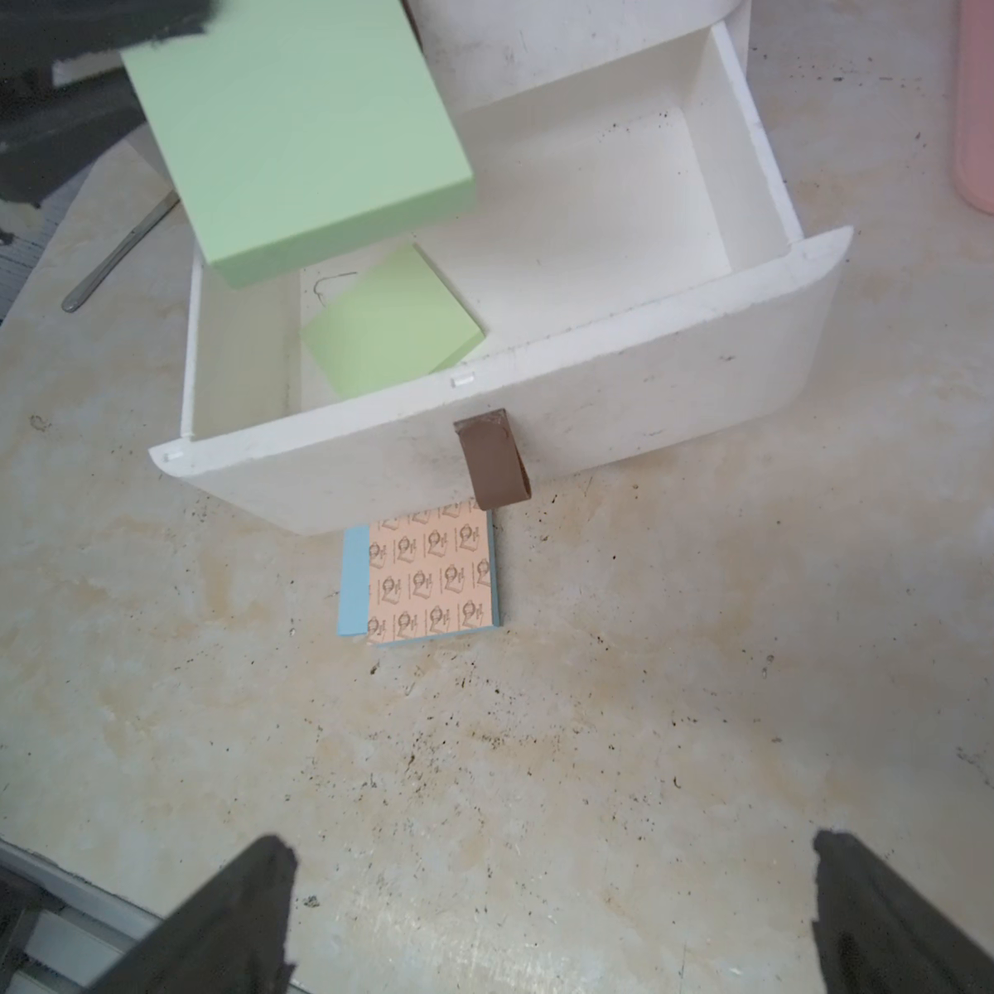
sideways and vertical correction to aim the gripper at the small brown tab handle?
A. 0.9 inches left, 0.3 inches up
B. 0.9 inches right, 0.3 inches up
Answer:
A
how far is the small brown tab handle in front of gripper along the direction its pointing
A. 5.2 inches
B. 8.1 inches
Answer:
A
